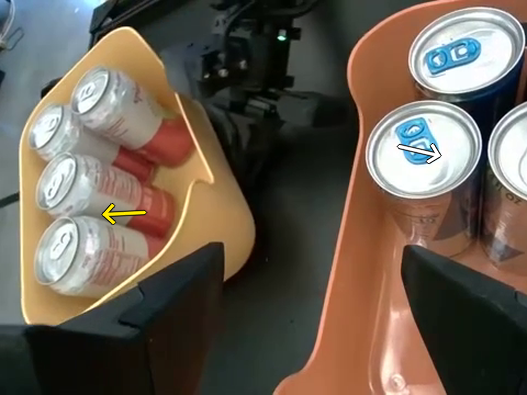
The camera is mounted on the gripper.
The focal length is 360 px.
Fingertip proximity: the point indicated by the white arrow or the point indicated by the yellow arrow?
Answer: The closer one is the point indicated by the white arrow.
